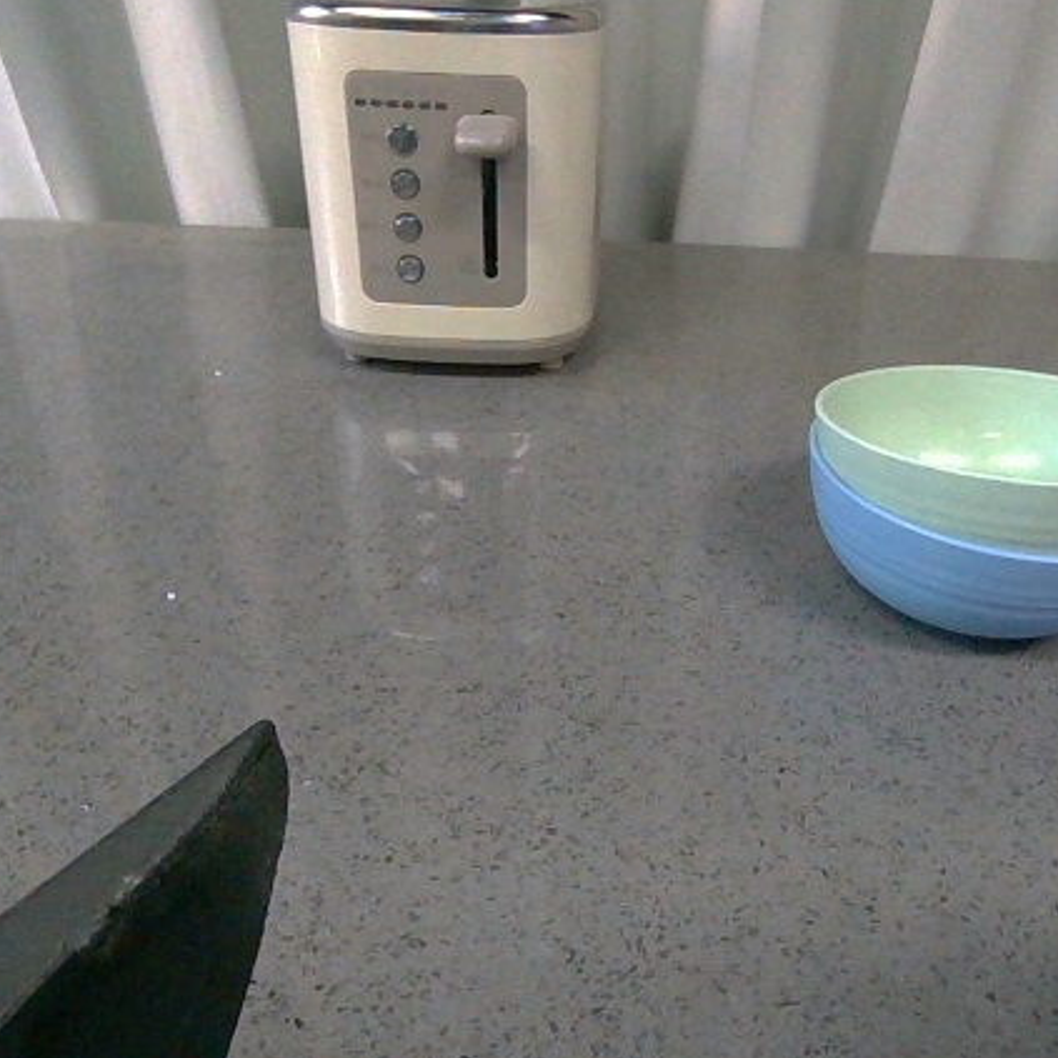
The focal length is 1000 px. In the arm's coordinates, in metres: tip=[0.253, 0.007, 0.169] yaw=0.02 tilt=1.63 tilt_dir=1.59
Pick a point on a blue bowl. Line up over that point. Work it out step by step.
Blue bowl: at (999, 571)
Spot straight below the gripper: below the image
Error right in the image: about 0.119 m
Error up in the image: about 0.194 m
Image right, in the arm's axes = (cos(yaw), sin(yaw)) = (cos(0.02), sin(0.02)) = (1.000, 0.020)
Image up, in the arm's axes = (-sin(yaw), cos(yaw)) = (-0.020, 1.000)
Move = error right * image right + error up * image up = 0.119 * (1.000, 0.020) + 0.194 * (-0.020, 1.000) = (0.115, 0.196) m
Target = tip + move = (0.253, 0.007) + (0.115, 0.196) = (0.368, 0.203) m
Length of the move = sqrt(0.115^2 + 0.196^2) = 0.227 m
Already lined up (within 0.02 m)? 0.227 >= 0.02, so no
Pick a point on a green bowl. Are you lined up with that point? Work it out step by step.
Green bowl: at (1014, 441)
Spot straight below the gripper: below the image
Error right in the image: about 0.164 m
Error up in the image: about 0.303 m
Image right, in the arm's axes = (cos(yaw), sin(yaw)) = (cos(0.02), sin(0.02)) = (1.000, 0.020)
Image up, in the arm's axes = (-sin(yaw), cos(yaw)) = (-0.020, 1.000)
Move = error right * image right + error up * image up = 0.164 * (1.000, 0.020) + 0.303 * (-0.020, 1.000) = (0.158, 0.306) m
Target = tip + move = (0.253, 0.007) + (0.158, 0.306) = (0.411, 0.313) m
Length of the move = sqrt(0.158^2 + 0.306^2) = 0.344 m
Lined up (within 0.02 m)? 0.344 >= 0.02, so no
